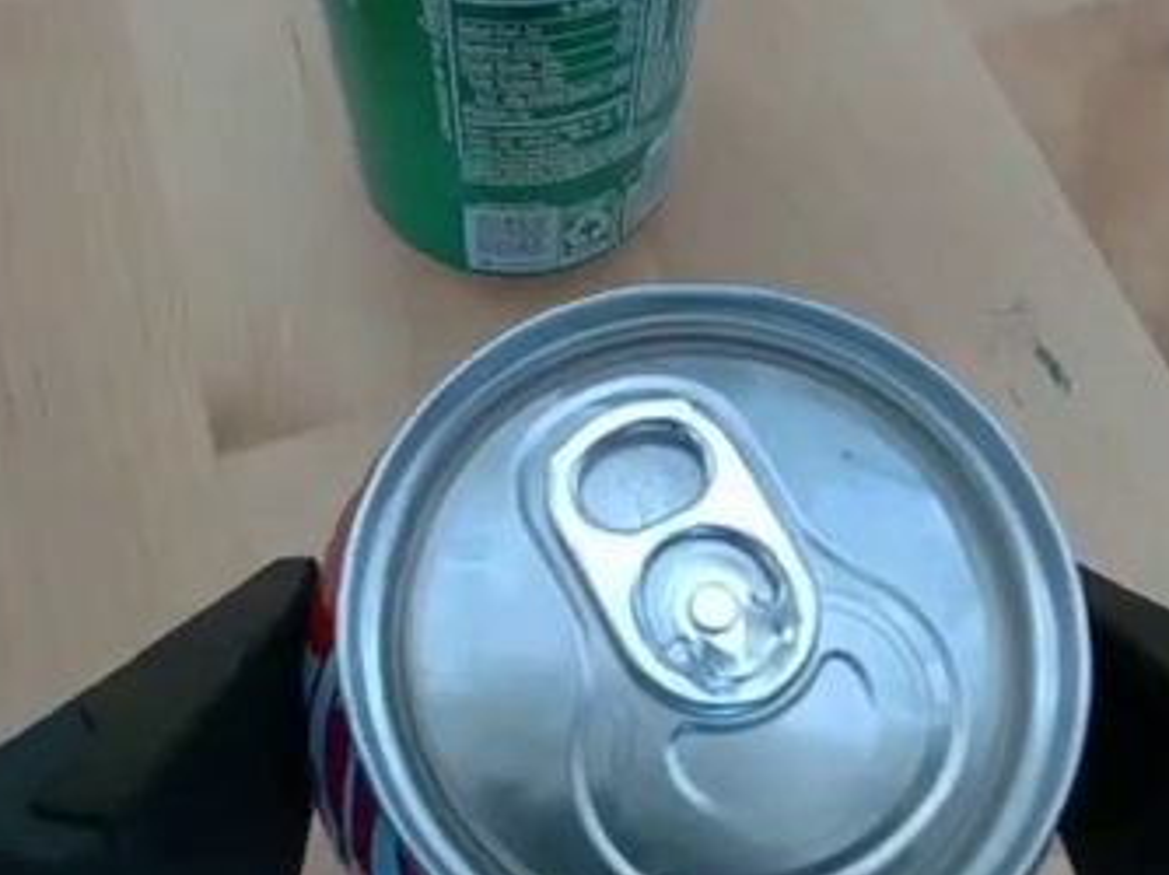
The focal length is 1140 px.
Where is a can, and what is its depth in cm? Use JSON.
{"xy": [698, 656], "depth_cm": 8.2}
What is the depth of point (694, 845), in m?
0.077
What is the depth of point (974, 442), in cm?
9.1
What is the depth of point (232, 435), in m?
0.219
